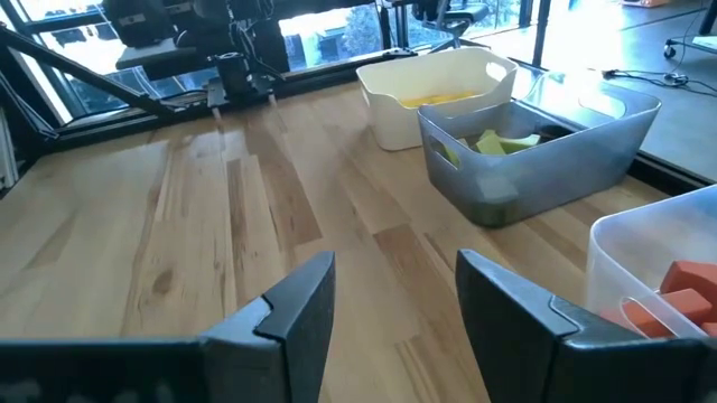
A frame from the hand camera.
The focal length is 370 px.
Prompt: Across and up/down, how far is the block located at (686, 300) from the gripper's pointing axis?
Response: right: 18.1 centimetres / down: 7.5 centimetres

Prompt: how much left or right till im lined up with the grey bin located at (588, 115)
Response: right: 23.8 centimetres

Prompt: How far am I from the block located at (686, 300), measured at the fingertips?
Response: 21.5 centimetres

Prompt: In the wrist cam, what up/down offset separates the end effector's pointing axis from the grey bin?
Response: up: 0.6 centimetres

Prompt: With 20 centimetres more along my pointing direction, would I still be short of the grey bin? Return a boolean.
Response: true

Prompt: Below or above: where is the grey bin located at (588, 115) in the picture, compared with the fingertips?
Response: above

